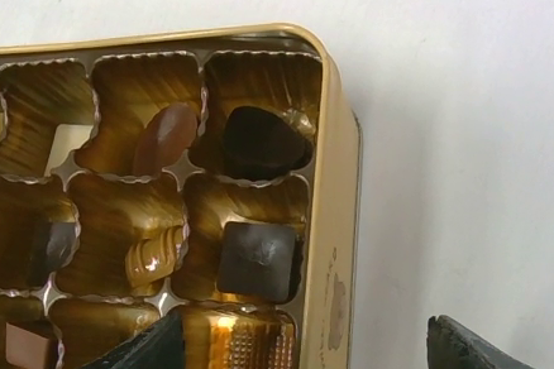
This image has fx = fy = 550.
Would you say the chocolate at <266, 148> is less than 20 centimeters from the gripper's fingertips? Yes
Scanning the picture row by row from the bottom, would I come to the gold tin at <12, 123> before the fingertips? No.
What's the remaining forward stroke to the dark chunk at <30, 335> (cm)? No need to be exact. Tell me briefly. Roughly 2 centimeters ahead of the tips.
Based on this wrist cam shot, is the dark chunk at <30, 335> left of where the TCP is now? Yes
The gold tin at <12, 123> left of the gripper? Yes
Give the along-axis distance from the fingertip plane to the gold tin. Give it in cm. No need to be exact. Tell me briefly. The gold tin: 9 centimeters.
